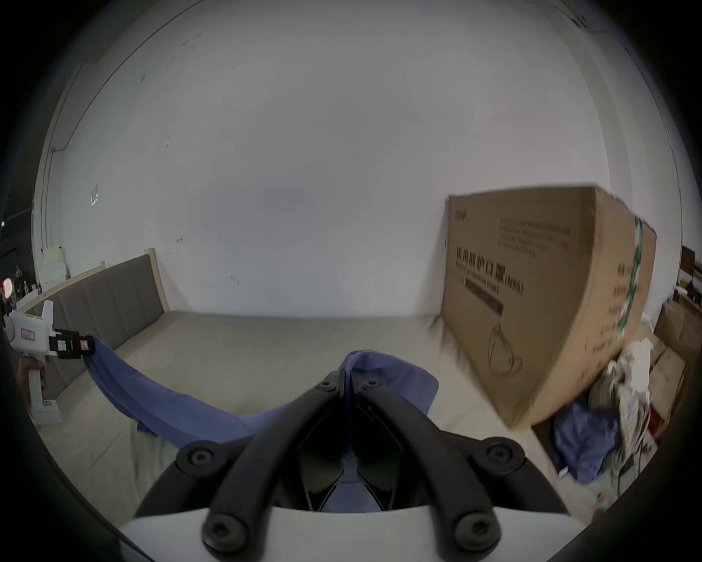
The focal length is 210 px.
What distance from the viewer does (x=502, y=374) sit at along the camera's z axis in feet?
1.206

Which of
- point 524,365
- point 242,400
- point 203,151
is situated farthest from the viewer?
point 203,151

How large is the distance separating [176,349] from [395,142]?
1.154m

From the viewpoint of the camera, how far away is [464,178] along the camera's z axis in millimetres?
676

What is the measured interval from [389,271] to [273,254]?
480mm

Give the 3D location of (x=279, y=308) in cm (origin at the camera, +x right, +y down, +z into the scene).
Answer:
(-32.0, 12.1, 89.4)

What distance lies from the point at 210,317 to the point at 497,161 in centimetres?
147.8

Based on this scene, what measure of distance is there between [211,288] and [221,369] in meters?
0.531

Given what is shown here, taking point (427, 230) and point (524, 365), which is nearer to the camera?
point (524, 365)

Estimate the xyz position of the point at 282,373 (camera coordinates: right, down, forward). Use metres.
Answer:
(-0.195, 0.259, 0.531)

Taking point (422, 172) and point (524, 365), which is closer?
point (524, 365)

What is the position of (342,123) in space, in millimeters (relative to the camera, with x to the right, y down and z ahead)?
(-35, -601, 642)

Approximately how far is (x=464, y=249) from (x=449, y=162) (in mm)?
361

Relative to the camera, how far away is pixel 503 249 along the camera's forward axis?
395 millimetres

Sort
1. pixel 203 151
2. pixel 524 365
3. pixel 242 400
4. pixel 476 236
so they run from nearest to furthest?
pixel 524 365
pixel 242 400
pixel 476 236
pixel 203 151

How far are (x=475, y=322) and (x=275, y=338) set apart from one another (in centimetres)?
66.9

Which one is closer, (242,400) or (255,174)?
(242,400)

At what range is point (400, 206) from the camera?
0.735 m

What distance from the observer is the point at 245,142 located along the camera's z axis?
0.672 m

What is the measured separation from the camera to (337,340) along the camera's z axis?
0.694 meters

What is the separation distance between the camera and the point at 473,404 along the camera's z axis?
15.16 inches

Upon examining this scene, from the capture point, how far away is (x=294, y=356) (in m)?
0.611

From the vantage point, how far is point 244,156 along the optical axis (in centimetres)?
69.2
